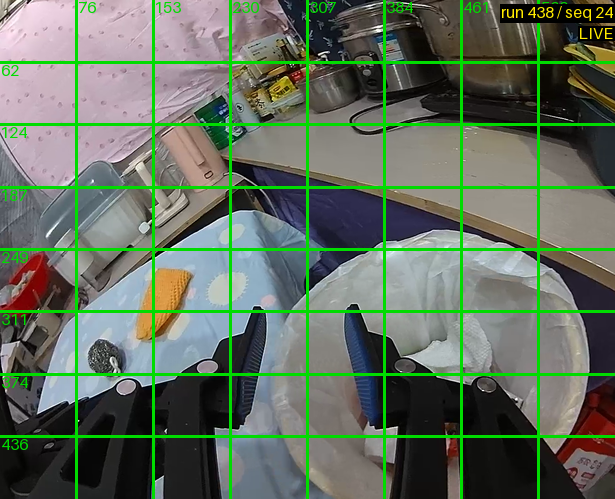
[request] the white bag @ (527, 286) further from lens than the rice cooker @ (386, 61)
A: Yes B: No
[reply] B
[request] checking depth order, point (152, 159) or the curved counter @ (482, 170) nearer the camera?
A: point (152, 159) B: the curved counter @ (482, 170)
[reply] B
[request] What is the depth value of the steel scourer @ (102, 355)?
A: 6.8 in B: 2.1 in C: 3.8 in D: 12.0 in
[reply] D
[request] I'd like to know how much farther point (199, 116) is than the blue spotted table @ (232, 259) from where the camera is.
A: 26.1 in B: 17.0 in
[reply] B
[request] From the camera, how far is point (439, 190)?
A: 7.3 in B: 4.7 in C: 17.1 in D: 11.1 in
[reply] D
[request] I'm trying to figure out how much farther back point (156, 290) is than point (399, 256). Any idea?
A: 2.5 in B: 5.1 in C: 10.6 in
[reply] B
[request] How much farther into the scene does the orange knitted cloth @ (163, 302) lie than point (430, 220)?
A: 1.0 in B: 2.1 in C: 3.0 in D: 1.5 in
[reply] C
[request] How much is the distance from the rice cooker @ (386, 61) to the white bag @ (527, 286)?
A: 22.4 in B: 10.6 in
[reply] A
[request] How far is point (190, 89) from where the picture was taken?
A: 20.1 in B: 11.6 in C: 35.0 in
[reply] C
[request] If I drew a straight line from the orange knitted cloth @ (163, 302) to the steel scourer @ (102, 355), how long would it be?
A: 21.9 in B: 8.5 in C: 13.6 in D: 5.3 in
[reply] D
